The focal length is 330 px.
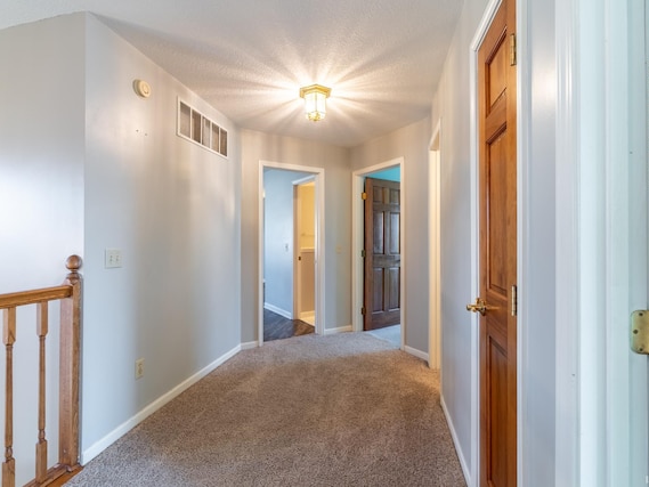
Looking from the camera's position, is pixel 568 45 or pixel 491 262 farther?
pixel 491 262

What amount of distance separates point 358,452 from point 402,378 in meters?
1.10

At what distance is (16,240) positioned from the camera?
168cm

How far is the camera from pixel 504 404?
1147 mm

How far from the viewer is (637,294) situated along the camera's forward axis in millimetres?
616

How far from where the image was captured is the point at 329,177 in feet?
13.3

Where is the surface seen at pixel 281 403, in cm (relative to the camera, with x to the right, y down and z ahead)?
(-31, 113, 229)

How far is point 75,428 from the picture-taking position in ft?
5.20

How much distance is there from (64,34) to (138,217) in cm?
102

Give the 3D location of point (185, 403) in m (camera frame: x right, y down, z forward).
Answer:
(-0.99, 1.13, 2.26)

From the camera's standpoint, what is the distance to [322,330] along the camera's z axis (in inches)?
156

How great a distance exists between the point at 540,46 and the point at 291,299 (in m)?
4.42

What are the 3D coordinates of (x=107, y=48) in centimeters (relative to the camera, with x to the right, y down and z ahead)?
(-122, -110, 178)

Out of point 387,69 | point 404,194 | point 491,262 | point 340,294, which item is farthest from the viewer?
point 340,294

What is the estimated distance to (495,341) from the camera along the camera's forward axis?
123 cm

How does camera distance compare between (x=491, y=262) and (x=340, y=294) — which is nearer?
(x=491, y=262)

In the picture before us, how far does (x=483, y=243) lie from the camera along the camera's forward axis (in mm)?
1374

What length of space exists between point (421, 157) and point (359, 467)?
2654 mm

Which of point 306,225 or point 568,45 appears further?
point 306,225

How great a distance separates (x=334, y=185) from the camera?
13.4ft

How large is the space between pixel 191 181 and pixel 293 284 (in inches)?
102

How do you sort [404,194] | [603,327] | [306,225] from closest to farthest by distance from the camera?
[603,327] < [404,194] < [306,225]

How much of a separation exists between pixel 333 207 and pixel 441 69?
6.77 ft
